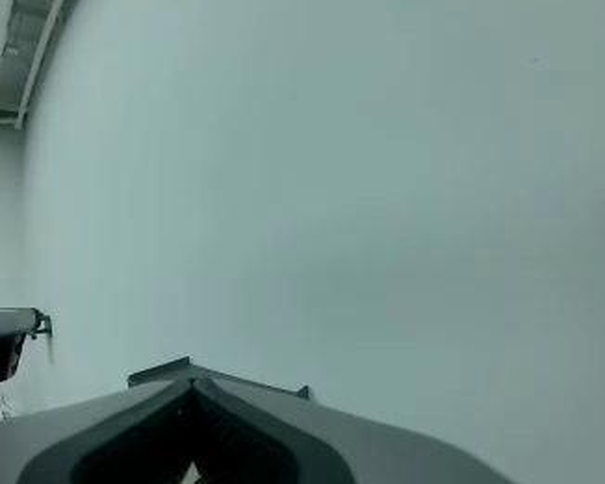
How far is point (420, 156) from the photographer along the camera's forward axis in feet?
0.634

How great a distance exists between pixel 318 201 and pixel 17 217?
234.5 centimetres

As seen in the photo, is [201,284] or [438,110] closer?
[438,110]

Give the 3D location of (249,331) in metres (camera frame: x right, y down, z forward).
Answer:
(-0.049, 0.088, 0.267)

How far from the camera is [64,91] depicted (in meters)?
0.692

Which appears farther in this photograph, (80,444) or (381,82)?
(381,82)

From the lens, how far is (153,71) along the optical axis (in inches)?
14.15

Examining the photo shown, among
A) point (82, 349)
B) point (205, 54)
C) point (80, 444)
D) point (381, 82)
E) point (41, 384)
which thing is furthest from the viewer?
point (41, 384)

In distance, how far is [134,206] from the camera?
1.261 feet

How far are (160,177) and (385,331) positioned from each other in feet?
1.074

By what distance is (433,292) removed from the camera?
19.1 centimetres

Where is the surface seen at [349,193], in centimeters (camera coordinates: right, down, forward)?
(3.6, -3.6, 21.9)

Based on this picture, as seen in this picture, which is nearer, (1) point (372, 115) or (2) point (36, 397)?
(1) point (372, 115)

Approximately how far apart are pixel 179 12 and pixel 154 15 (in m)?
0.088

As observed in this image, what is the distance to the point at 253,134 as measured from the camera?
0.263 metres

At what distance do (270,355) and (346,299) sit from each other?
0.094 meters

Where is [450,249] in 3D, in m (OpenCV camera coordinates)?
(0.096, 0.005, 0.186)

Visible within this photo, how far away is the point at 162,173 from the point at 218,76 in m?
0.149

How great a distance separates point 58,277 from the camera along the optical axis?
2.224 ft

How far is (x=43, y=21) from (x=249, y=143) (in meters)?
2.033

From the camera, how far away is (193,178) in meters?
0.308

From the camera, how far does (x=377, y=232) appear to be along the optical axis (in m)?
0.209

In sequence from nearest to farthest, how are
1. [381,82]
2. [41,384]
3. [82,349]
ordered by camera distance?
1. [381,82]
2. [82,349]
3. [41,384]
